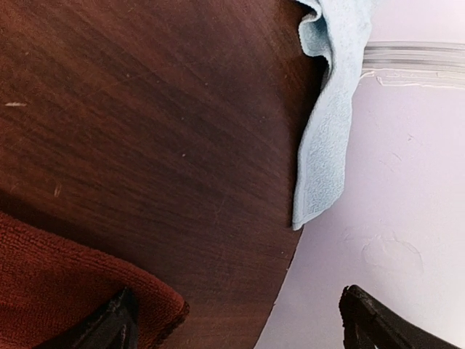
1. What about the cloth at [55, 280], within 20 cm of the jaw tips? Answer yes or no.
Yes.
